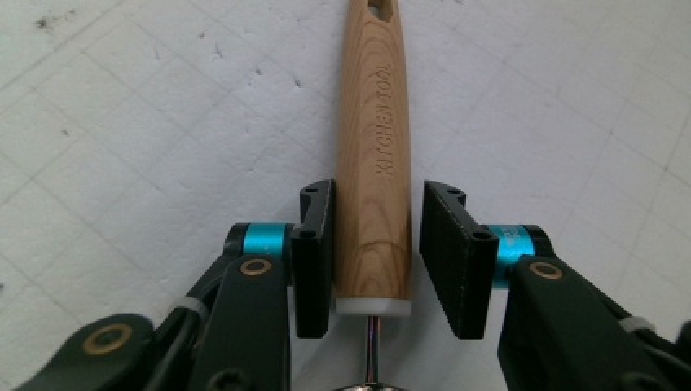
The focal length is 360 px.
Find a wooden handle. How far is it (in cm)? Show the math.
Position in the image: (374, 163)
Edges: (338, 157), (410, 158)
Apparent span = √((410 − 338)² + (158 − 157)²) = 72 px
Actual span ≈ 1.9 cm
Distance = focal length × actual span ÷ apparent span = 360 × 1.9 ÷ 72 = 9.5 cm
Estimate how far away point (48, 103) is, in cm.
11.5
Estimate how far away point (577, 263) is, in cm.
11.8
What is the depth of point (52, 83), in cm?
11.7
